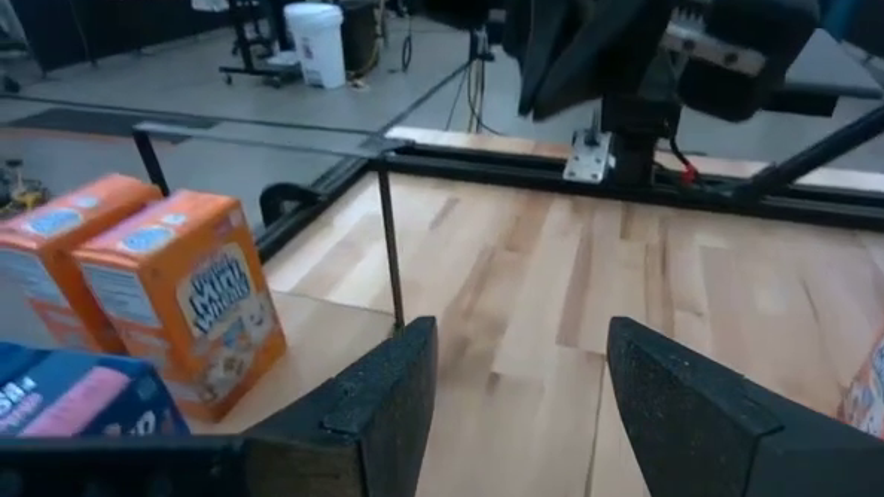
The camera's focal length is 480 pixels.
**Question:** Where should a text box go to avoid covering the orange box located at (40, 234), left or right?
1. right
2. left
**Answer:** 1

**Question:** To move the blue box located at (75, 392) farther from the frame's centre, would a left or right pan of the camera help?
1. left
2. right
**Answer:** 2

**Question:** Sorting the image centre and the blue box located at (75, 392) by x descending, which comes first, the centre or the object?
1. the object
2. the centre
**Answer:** 2

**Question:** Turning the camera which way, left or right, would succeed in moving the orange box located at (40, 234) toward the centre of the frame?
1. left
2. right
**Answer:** 1

